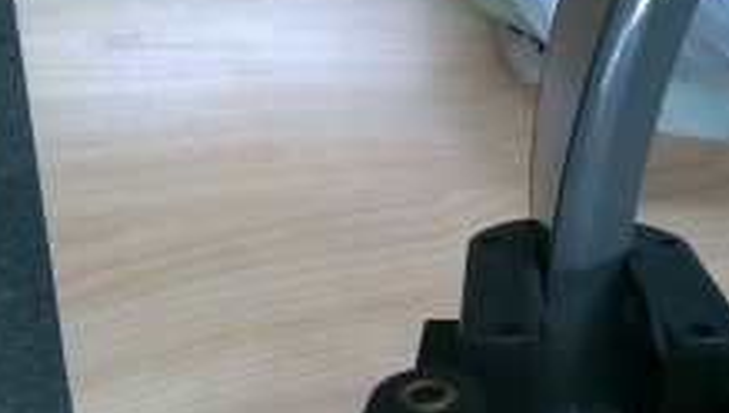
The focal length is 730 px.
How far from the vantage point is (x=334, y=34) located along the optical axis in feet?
1.260

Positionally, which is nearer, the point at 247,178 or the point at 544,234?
the point at 544,234

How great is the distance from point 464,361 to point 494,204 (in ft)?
1.005

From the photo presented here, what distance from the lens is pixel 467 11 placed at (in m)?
0.390

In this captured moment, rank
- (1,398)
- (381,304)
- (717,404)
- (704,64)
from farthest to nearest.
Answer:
(1,398), (381,304), (704,64), (717,404)

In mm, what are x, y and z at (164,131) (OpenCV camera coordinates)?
(-93, -35, 372)

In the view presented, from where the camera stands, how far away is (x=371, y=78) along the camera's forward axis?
0.382 meters

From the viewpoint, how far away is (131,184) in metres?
0.367

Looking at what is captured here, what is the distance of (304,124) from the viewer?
377mm

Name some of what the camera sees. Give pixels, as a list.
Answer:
- ring [594,258]

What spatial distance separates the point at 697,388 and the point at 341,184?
1.011 ft

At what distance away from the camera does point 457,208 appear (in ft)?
1.231

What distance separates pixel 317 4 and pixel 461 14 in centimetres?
7.5

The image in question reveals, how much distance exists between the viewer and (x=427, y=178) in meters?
0.377

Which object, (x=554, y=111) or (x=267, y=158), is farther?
(x=267, y=158)

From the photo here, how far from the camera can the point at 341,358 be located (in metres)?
0.362

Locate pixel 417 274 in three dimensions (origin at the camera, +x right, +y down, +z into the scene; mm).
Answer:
(28, 35, 370)

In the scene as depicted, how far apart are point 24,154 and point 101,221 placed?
68.9 cm
